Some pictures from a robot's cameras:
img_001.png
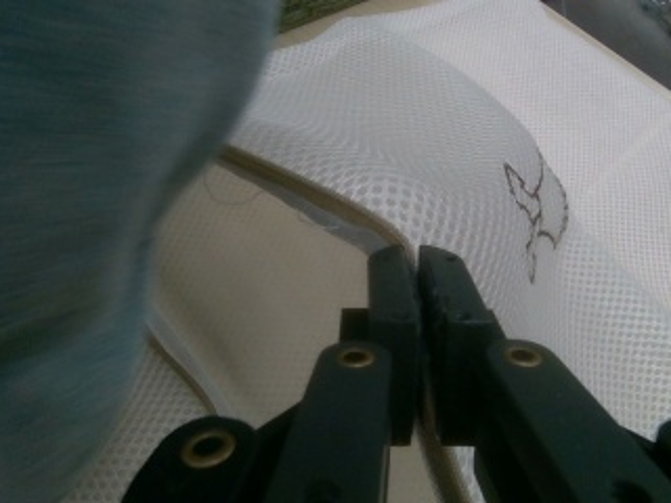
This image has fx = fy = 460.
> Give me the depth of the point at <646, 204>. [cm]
28.2 cm from the camera.
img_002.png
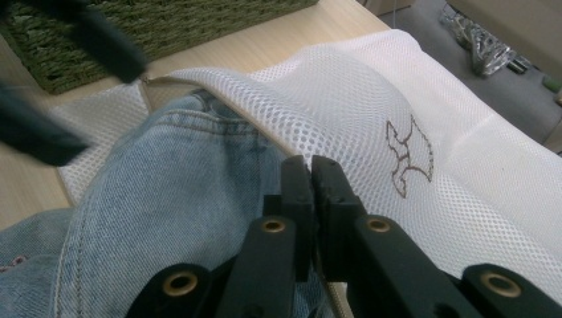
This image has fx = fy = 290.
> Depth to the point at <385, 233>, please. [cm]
I'd estimate 6.6 cm.
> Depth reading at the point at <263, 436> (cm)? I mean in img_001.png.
It's about 6.2 cm away.
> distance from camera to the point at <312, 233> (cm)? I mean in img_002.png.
I'd estimate 7.9 cm.
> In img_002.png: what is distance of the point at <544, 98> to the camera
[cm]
Maybe 174.4 cm.
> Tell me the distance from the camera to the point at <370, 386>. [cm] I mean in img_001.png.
6.3 cm, roughly.
